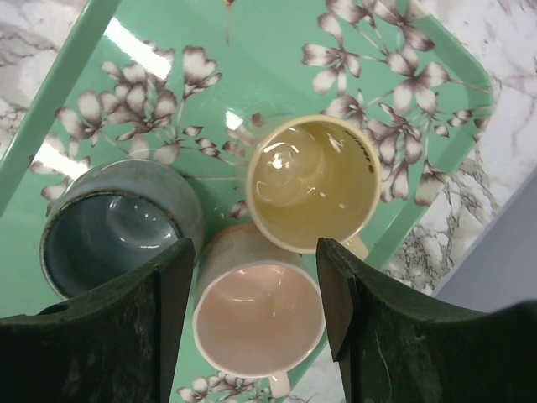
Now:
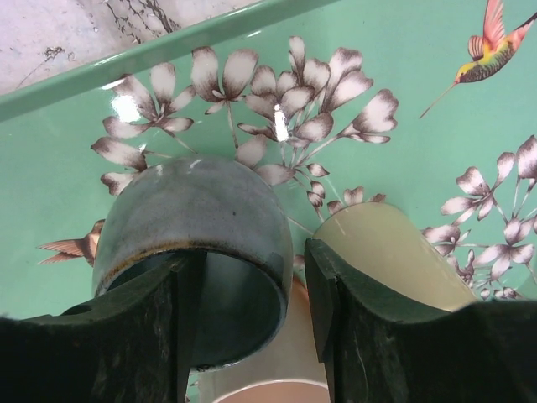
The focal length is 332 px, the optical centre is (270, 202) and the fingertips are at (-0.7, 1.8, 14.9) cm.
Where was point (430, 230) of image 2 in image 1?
[324, 113]
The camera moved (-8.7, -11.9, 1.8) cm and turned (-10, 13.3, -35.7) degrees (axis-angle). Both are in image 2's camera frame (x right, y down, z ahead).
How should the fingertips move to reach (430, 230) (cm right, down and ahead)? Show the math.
Match in image 1: (324, 113)
Lens distortion: small
With the camera's turn undone = (324, 113) rotated by (10, -13.3, 35.7) degrees = (313, 82)
Shift in y = 82 - 230 = -148 px
Pixels from centre = 82 - 202 = -120 px
Depth = (focal length * move down - pixels from centre * move ahead) / shift = (332 * (-11.9) - (-120) * 1.8) / (-148) = (-3950.8 - (-216)) / (-148) = -3734.8 / (-148) = 25.2 cm
Right of the camera ≈ 12.3 cm
Down from the camera ≈ 2.1 cm
From the fingertips = (right, down, depth) - fingertips = (12.3, 2.1, 25.2) - (-0.7, 1.8, 14.9) = (13.0, 0.3, 10.3) cm
Between the fingers? no
